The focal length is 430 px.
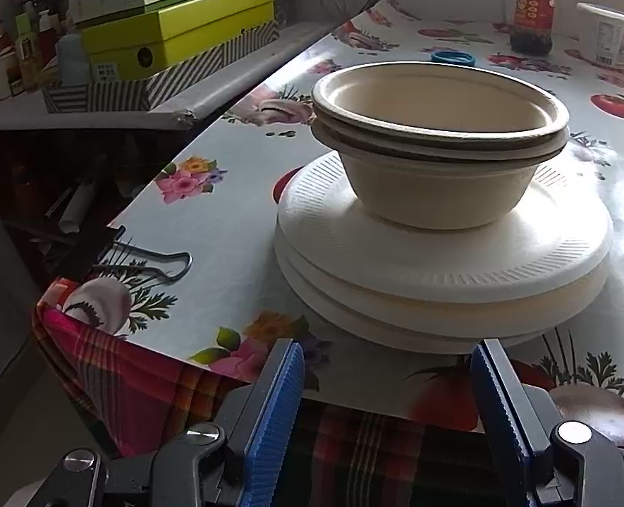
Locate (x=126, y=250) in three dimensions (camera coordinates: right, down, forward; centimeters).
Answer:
(-11.6, -0.1, 25.3)

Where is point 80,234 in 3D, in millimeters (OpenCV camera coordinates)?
(-456, -33, 763)

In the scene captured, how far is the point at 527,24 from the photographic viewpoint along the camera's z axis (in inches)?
19.71

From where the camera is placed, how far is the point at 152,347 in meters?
0.192

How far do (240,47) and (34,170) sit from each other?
0.599 meters

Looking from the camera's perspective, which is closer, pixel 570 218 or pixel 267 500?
pixel 267 500

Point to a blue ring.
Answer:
[453, 56]

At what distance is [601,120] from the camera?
0.340 m

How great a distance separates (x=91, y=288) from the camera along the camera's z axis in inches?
9.07

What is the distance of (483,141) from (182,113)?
35.9 centimetres

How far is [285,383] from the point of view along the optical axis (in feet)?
0.345

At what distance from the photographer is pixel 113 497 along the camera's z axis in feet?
0.232

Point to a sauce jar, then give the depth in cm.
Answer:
(535, 10), 48.1 cm

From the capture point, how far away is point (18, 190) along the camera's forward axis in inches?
31.71

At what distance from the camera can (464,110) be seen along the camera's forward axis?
0.244 m

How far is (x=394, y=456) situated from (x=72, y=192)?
94.9 cm

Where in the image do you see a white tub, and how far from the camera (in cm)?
[611, 32], 45.1 cm

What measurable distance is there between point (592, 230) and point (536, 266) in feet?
0.154

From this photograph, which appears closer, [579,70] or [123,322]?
[123,322]

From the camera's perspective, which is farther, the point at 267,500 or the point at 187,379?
the point at 187,379
